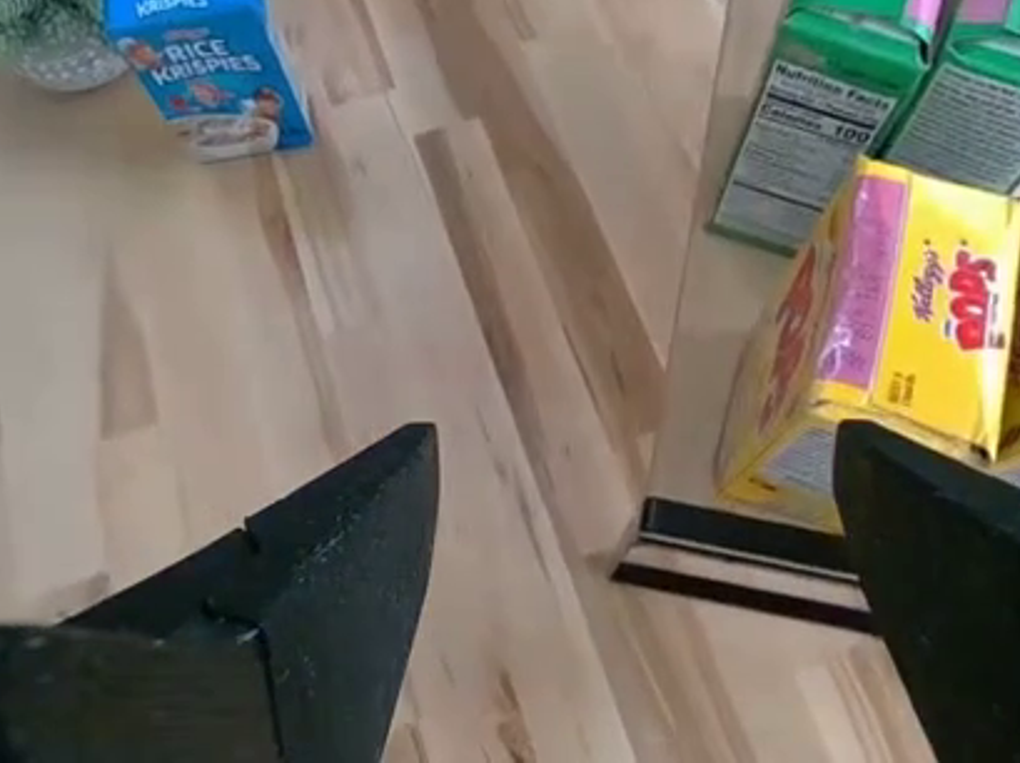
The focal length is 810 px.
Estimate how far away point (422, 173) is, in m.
0.51
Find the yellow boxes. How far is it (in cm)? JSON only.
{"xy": [978, 352], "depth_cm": 17.6}
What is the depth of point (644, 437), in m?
0.45
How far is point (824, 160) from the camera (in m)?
0.26
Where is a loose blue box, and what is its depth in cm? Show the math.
Position in the image: (208, 46)
Endpoints: (141, 80), (273, 35)
Apparent size = √((273 − 141)² + (80 − 35)²) = 139 px
Real size ≈ 7.8 cm
Distance from the camera = focal length × real size ÷ apparent size = 810 × 7.8 ÷ 139 = 45.5 cm
